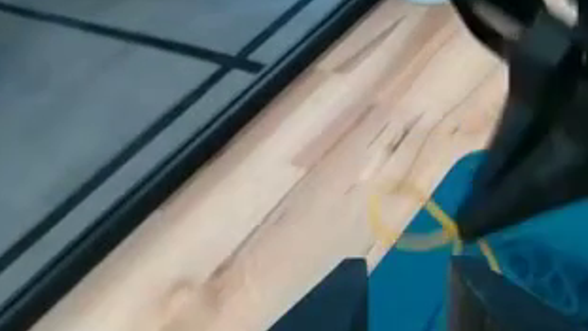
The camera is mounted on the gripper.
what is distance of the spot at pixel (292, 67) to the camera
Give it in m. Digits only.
0.593

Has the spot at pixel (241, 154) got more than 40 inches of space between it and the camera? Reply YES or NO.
NO.

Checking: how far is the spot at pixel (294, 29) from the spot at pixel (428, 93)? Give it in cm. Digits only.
208.1

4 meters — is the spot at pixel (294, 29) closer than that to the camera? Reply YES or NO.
YES.

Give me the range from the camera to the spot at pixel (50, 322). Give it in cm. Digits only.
45.1

